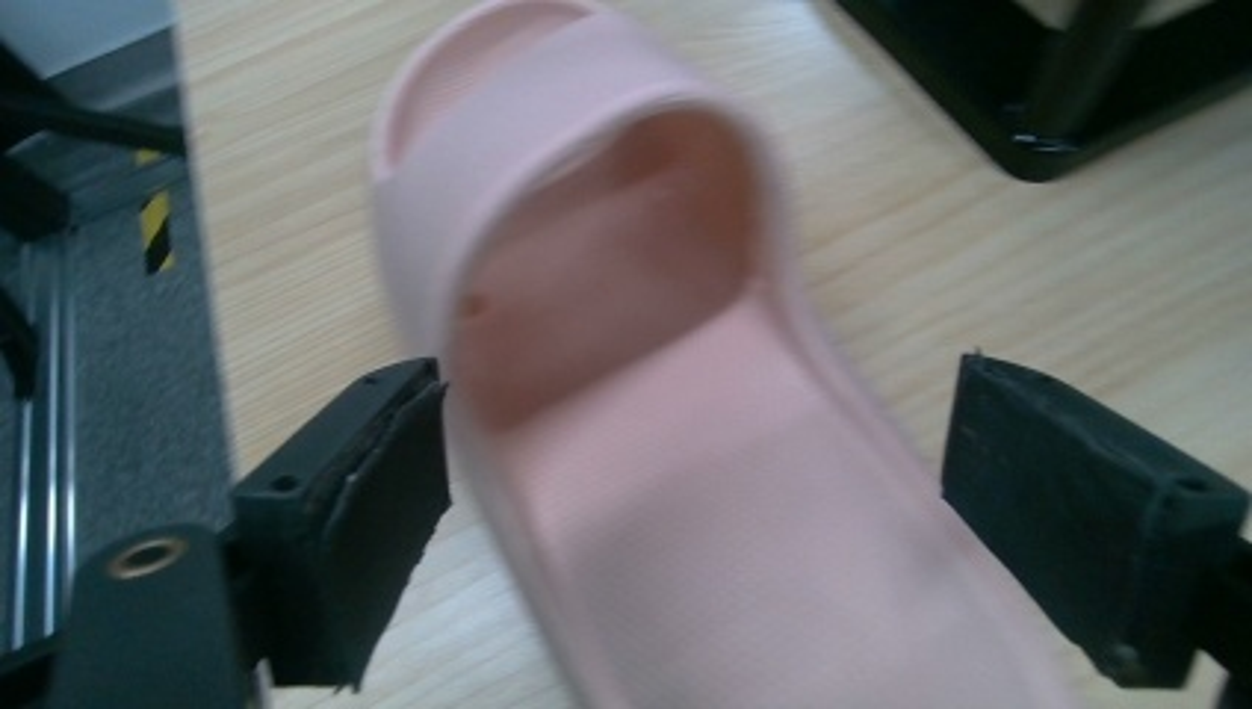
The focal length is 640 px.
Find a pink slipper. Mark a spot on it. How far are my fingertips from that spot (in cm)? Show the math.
Where the fingertips would meet: pixel (684, 391), depth ≈ 11.2 cm
Pink slipper: pixel (754, 571), depth ≈ 15.1 cm
Forward = object depth - fingertip depth = 15.1 - 11.2 = 3.9 cm
Right of the fingertips ≈ 2.0 cm
Down from the fingertips ≈ 4.5 cm
Straight-line distance = √(forward² + right² + down²) = √(3.9² + 2.0² + 4.5²) = 6.3 cm
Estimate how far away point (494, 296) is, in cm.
18.4
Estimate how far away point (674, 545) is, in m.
0.155
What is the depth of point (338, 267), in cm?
21.3
